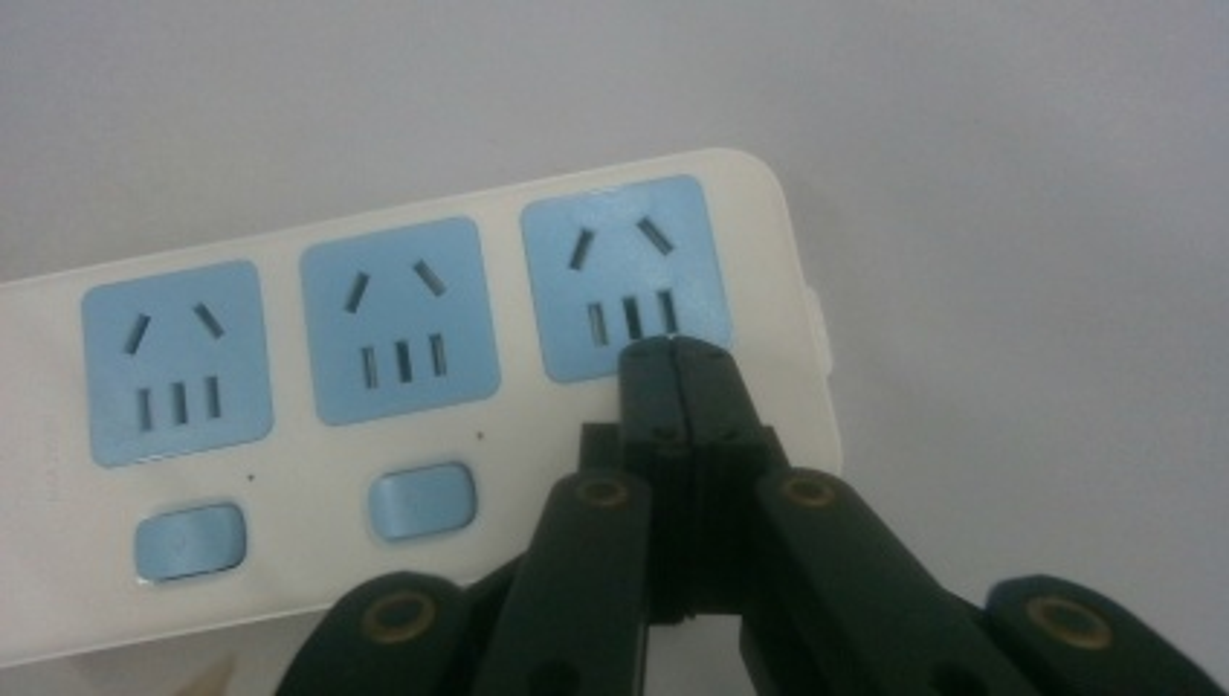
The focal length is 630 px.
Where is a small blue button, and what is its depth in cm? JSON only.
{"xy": [189, 540], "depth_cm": 10.9}
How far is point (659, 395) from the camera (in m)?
0.08
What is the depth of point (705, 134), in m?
0.15
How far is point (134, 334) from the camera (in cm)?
11.6
